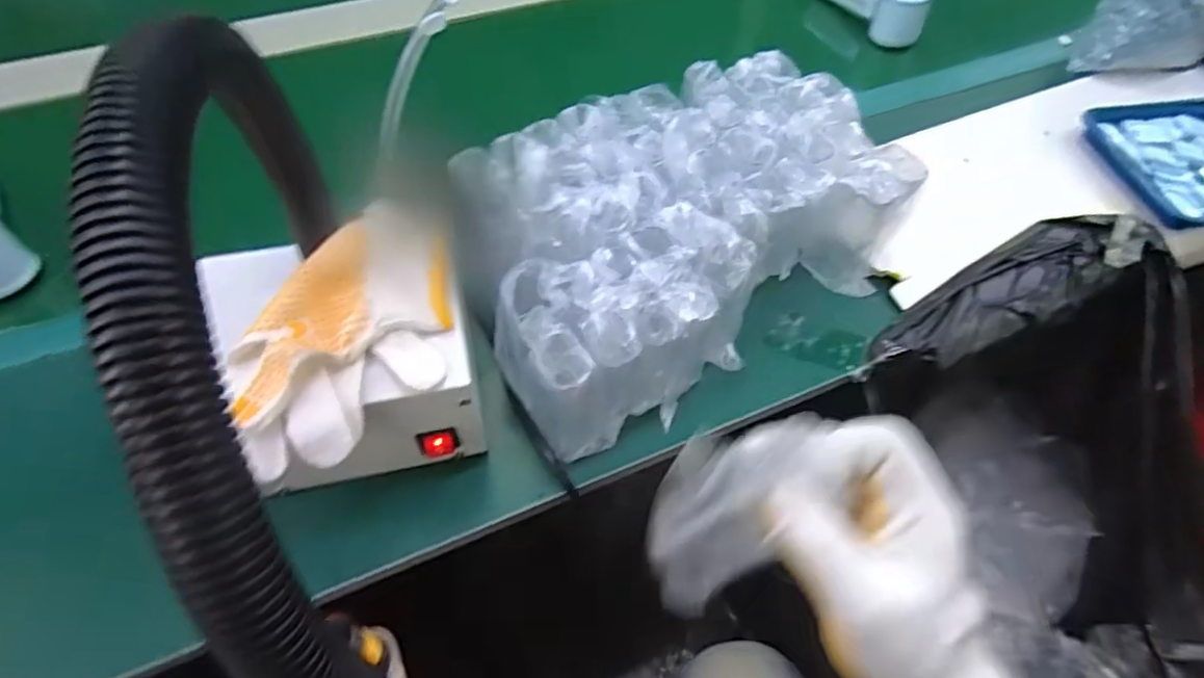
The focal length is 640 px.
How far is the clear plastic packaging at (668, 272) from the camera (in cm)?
50.0
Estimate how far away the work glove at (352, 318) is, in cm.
36.8
